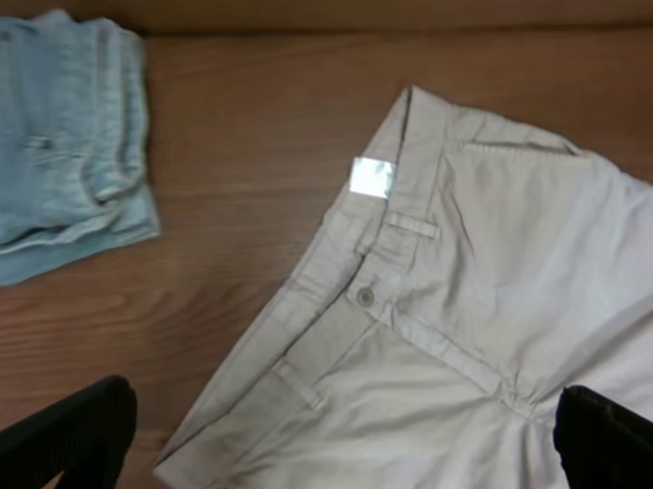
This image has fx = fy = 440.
Input: how far away is the spot at (139, 435) from the spot at (139, 23)
Measure in mm.
Output: Roughly 386 mm.
Input: Where along the depth axis is the spot at (139, 23), counting from the camera, in mm?
Output: Roughly 435 mm.
Input: Could you tell me how far apart the spot at (46, 55) and the spot at (367, 48) really are, in mm?
Output: Roughly 299 mm.
Input: what is distance between the spot at (86, 287) and the spot at (18, 181)
Measure in mm.
Output: Roughly 106 mm.
